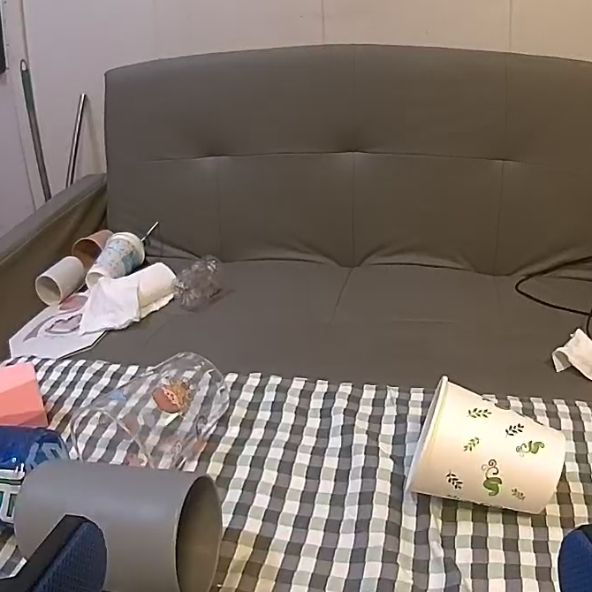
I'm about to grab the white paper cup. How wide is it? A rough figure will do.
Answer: Around 6 cm.
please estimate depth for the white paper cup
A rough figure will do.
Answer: Around 29 cm.
